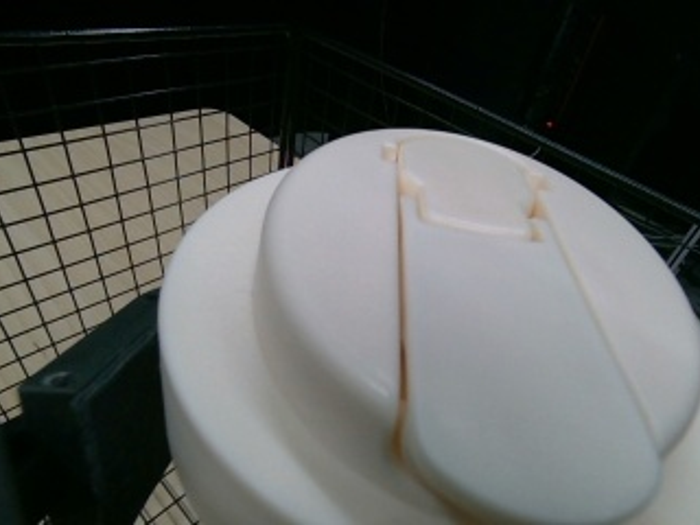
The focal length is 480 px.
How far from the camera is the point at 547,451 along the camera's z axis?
0.049 metres

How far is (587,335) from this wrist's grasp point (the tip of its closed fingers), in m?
0.053

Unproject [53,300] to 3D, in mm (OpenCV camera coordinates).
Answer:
(-171, 22, 286)

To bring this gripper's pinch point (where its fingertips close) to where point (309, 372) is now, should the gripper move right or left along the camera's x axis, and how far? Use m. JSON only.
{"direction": "left", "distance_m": 0.021}

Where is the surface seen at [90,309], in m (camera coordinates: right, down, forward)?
(-0.149, 0.027, 0.284)

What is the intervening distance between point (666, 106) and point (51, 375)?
145.4cm

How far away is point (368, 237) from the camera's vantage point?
0.227ft

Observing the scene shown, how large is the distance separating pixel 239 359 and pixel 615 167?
151.0 centimetres

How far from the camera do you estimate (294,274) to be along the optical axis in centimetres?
6.2

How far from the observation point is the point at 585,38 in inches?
53.96

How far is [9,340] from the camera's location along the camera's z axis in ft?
0.810

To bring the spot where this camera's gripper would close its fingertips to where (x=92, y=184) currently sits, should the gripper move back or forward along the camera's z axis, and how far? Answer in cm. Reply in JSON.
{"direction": "forward", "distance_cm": 26.7}

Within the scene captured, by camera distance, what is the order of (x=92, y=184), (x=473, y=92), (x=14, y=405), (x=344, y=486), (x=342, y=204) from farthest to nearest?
(x=473, y=92), (x=92, y=184), (x=14, y=405), (x=342, y=204), (x=344, y=486)

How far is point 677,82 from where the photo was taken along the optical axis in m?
1.128

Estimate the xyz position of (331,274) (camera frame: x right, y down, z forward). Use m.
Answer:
(-0.002, 0.002, 0.063)

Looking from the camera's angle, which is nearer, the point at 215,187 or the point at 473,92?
the point at 215,187

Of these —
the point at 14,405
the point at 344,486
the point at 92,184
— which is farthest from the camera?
the point at 92,184

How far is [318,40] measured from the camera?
0.209 m

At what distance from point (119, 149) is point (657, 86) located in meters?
1.302

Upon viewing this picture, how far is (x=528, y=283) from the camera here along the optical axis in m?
0.067

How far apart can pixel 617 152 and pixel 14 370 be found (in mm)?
1461

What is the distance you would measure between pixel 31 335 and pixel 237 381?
0.260m

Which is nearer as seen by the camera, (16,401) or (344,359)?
(344,359)

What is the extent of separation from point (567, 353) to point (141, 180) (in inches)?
15.58

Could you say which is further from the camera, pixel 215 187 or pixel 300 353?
pixel 215 187

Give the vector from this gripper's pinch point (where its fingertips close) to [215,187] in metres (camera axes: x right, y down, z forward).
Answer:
(-0.127, -0.069, 0.292)

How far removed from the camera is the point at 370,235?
0.070 m
